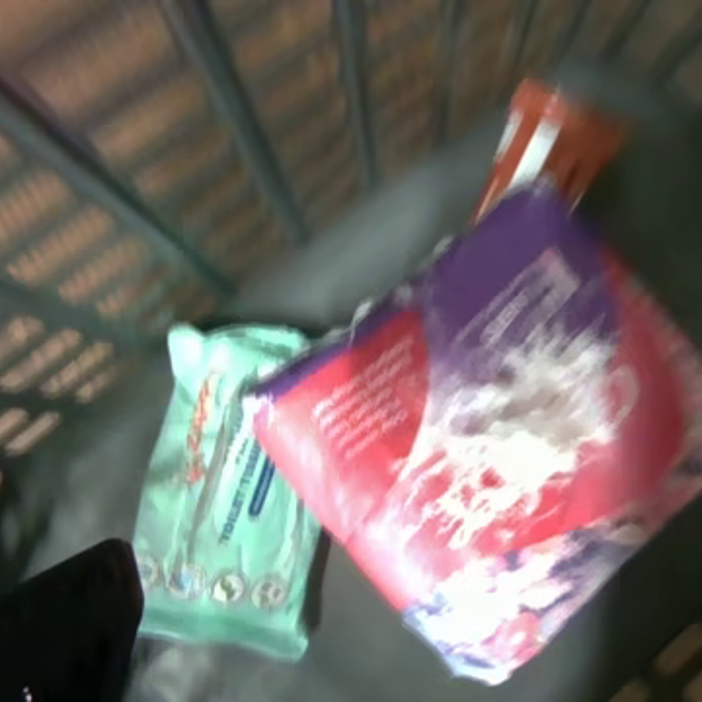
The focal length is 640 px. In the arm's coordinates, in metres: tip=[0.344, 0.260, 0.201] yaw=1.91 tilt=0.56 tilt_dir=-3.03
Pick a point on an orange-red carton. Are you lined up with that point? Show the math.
Orange-red carton: pixel (546, 135)
Where the gripper would land: (388, 491)
Offset right in the picture ≈ 0.073 m
Offset up in the picture ≈ 0.146 m
Picture right, in the arm's axes = (cos(yaw), sin(yaw)) = (cos(1.91), sin(1.91)) = (-0.333, 0.943)
Picture up, in the arm's axes = (-sin(yaw), cos(yaw)) = (-0.943, -0.333)
Move = offset right · picture right + offset up · picture up = 0.073 · (-0.333, 0.943) + 0.146 · (-0.943, -0.333) = (-0.162, 0.020) m
Goal = tip + move = (0.344, 0.260) + (-0.162, 0.020) = (0.182, 0.280) m
Length of the move = √((-0.162)² + 0.020²) = 0.163 m
Lined up (within 0.02 m)? 0.163 ≥ 0.02, so no
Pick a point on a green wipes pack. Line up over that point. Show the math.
Green wipes pack: pixel (225, 486)
Where the gripper would land: (388, 491)
Offset right in the picture ≈ -0.056 m
Offset up in the picture ≈ -0.006 m
Picture right, in the arm's axes = (cos(yaw), sin(yaw)) = (cos(1.91), sin(1.91)) = (-0.333, 0.943)
Picture up, in the arm's axes = (-sin(yaw), cos(yaw)) = (-0.943, -0.333)
Move = offset right · picture right + offset up · picture up = -0.056 · (-0.333, 0.943) + (-0.006) · (-0.943, -0.333) = (0.024, -0.051) m
Goal = tip + move = (0.344, 0.260) + (0.024, -0.051) = (0.368, 0.209) m
Length of the move = √(0.024² + (-0.051)²) = 0.056 m
Lined up to begin with (within 0.02 m)? 0.056 ≥ 0.02, so no
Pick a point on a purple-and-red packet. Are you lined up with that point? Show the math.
Purple-and-red packet: pixel (513, 422)
Where the gripper would land: (388, 491)
Offset right in the picture ≈ 0.038 m
Offset up in the picture ≈ 0.021 m
Picture right, in the arm's axes = (cos(yaw), sin(yaw)) = (cos(1.91), sin(1.91)) = (-0.333, 0.943)
Picture up, in the arm's axes = (-sin(yaw), cos(yaw)) = (-0.943, -0.333)
Move = offset right · picture right + offset up · picture up = 0.038 · (-0.333, 0.943) + 0.021 · (-0.943, -0.333) = (-0.032, 0.029) m
Goal = tip + move = (0.344, 0.260) + (-0.032, 0.029) = (0.312, 0.289) m
Length of the move = √((-0.032)² + 0.029²) = 0.043 m
Lined up (within 0.02 m)? 0.043 ≥ 0.02, so no
